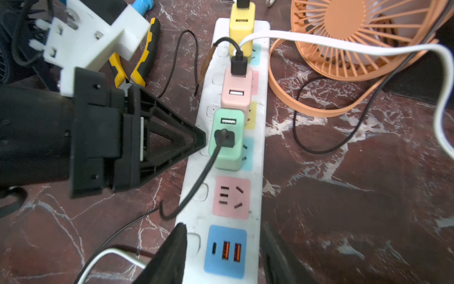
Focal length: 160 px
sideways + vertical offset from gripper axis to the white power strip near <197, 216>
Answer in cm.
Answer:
2.5 cm to the left; 3.8 cm down.
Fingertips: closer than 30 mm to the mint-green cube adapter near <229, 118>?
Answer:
No.
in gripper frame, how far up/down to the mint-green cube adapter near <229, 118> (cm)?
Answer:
4.4 cm up.
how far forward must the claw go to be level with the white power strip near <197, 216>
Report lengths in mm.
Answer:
About 41 mm.
